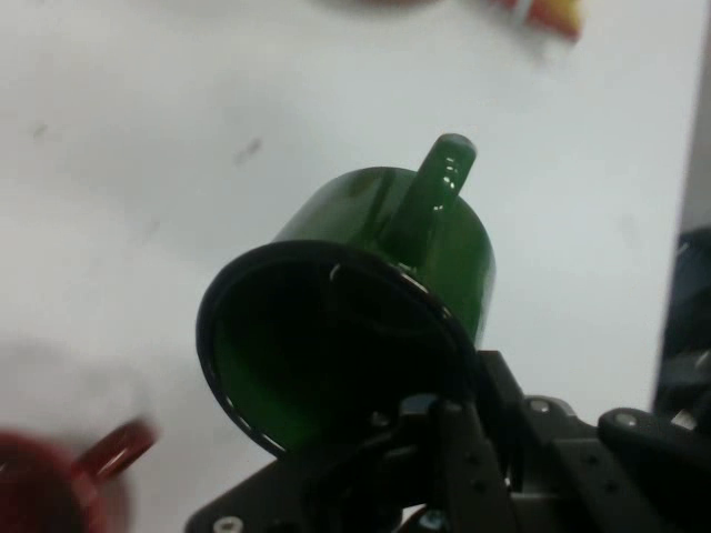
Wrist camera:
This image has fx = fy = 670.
the surface at (21, 258) camera range ... 40.3 cm
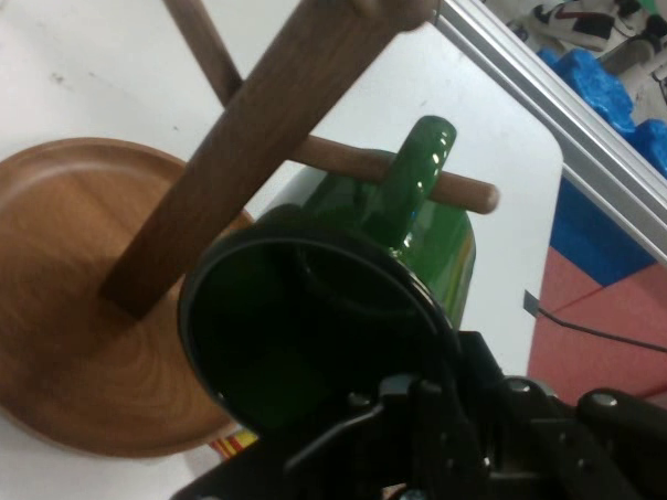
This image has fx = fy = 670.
the peg located at (467, 190) camera range ... 19.6 cm
